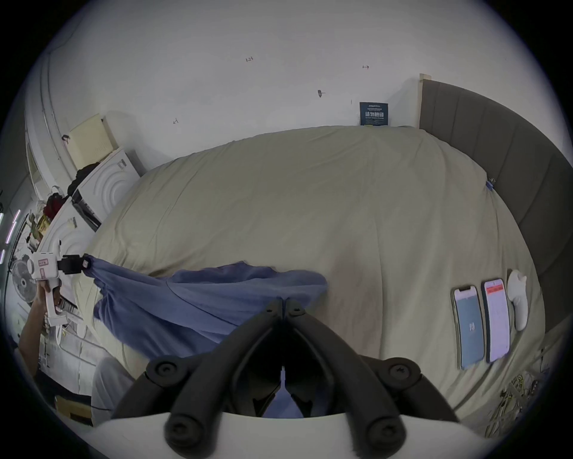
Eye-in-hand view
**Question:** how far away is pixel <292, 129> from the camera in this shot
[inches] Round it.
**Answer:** Close to 36 in.

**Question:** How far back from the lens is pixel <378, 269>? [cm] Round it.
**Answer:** Pixel <378, 269> sits about 25 cm away.

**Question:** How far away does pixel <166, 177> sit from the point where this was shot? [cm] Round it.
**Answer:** Close to 77 cm.

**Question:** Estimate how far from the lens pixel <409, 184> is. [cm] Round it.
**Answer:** I'd say 35 cm.

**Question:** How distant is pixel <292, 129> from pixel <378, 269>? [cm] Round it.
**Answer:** ~94 cm

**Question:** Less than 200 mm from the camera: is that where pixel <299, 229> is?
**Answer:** no

